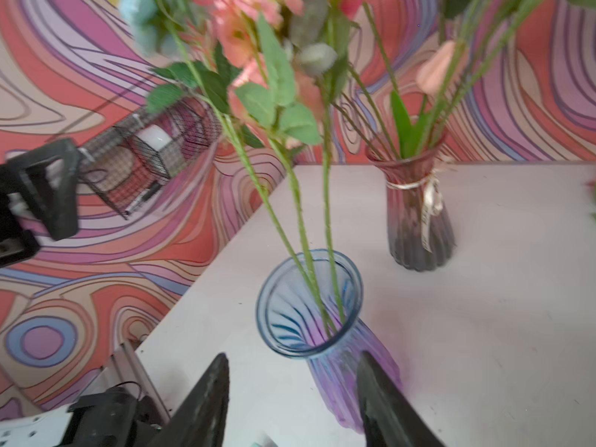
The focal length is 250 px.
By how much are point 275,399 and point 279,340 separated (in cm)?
23.9

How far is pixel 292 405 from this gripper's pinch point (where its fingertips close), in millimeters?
344

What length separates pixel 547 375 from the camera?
292 mm

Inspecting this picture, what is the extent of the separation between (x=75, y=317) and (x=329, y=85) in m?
0.709

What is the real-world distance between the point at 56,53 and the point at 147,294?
532mm

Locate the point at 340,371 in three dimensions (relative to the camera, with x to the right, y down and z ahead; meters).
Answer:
(0.040, 0.132, 0.240)

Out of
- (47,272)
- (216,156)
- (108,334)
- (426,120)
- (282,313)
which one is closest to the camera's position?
(282,313)

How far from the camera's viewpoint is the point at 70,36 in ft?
1.578

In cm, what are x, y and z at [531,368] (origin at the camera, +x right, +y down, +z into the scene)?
(27.1, 15.7, 30.2)

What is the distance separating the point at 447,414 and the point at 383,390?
1.050 ft

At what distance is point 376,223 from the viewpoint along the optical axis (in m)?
0.558

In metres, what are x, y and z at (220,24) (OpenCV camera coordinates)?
(-0.056, -0.134, 0.176)

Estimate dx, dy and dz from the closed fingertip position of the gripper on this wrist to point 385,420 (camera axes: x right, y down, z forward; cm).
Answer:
(2.8, -0.1, -2.7)

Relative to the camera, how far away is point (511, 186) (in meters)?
0.485

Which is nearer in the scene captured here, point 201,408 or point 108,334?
point 201,408

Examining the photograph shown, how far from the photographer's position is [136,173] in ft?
1.924

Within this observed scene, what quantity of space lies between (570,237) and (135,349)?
87.2cm

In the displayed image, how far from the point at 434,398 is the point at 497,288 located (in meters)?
0.174

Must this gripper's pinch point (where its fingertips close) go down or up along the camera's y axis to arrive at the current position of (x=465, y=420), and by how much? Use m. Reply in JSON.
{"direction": "down", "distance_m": 0.159}

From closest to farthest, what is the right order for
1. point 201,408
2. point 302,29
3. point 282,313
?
point 201,408, point 302,29, point 282,313

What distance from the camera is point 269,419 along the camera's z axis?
1.217 ft

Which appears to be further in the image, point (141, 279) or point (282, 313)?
point (141, 279)

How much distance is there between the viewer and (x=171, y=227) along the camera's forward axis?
2.238ft

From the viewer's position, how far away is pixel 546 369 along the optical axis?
296 mm

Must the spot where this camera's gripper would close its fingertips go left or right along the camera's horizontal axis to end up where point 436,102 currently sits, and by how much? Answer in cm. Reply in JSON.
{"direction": "right", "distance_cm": 14.3}

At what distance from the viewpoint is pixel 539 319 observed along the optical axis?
33.0 cm
